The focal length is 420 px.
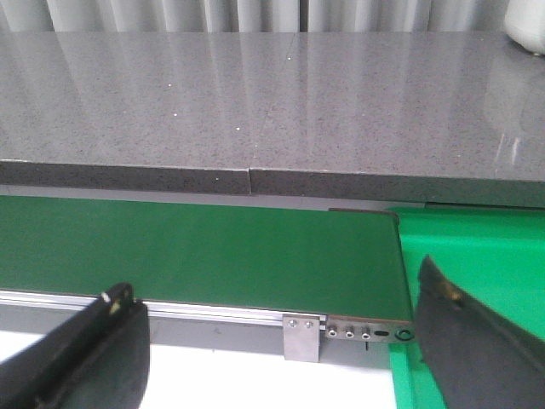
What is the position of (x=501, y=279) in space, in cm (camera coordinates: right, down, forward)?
(26.8, 9.8, 48.9)

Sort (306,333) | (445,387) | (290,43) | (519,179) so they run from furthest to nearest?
1. (290,43)
2. (519,179)
3. (306,333)
4. (445,387)

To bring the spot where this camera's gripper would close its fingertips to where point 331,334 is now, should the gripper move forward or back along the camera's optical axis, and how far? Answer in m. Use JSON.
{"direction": "forward", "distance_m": 0.262}

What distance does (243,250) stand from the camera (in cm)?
44.3

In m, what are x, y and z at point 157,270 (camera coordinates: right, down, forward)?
(-0.114, 0.077, 0.425)

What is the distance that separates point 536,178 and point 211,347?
16.07 inches

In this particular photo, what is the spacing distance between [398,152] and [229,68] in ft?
1.402

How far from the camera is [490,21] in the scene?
39.02 inches

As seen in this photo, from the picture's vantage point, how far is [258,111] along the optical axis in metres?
0.665

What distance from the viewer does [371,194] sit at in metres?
0.524

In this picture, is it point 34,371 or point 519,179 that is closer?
point 34,371

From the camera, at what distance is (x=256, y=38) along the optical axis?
3.254 feet

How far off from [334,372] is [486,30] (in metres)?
0.931

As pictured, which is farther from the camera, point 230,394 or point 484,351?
point 230,394

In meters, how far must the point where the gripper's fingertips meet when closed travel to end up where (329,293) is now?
0.289

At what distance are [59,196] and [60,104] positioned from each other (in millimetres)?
208

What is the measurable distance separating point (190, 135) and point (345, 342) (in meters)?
0.354

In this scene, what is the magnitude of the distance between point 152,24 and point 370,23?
558mm

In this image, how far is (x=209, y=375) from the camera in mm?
409

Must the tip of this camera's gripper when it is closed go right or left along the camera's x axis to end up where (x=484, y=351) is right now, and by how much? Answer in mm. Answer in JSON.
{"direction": "right", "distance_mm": 39}

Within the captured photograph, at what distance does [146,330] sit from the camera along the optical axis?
0.118 meters

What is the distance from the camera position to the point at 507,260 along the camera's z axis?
1.680 feet

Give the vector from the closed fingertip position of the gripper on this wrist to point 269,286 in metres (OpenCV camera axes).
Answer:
(-0.003, 0.057, 0.287)

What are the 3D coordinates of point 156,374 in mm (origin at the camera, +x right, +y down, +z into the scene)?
(-111, 175, 412)

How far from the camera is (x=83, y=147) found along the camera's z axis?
58.8cm

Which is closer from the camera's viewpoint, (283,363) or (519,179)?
(283,363)

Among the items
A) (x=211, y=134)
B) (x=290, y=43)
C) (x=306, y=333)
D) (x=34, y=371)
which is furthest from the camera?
(x=290, y=43)
